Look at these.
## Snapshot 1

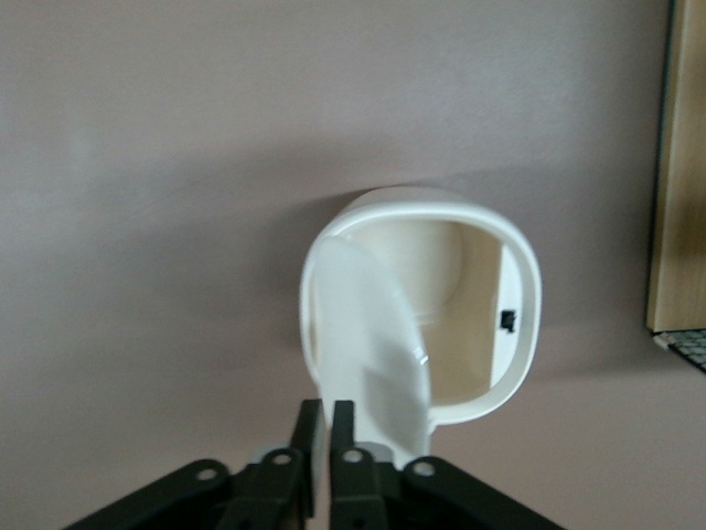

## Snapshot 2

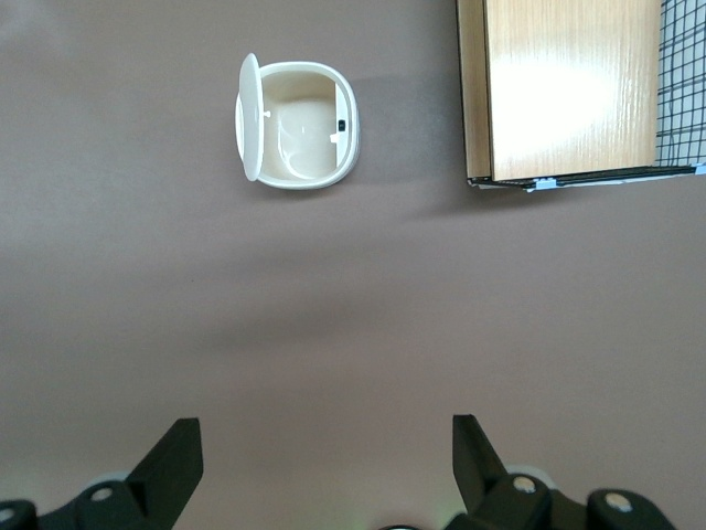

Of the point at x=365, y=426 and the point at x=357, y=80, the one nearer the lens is the point at x=357, y=80.
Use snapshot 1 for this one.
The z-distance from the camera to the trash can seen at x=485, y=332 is 0.257 m.
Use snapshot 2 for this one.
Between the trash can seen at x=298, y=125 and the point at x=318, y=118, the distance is 0.028 m.
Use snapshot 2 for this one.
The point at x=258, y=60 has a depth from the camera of 0.567 m.
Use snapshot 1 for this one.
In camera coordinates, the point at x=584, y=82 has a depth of 0.316 m.
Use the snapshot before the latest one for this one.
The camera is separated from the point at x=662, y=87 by 0.314 m.
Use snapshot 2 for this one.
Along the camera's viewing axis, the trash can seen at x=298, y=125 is 0.574 m out.
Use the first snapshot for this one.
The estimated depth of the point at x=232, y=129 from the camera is 0.341 m.
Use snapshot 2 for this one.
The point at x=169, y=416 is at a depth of 0.680 m.
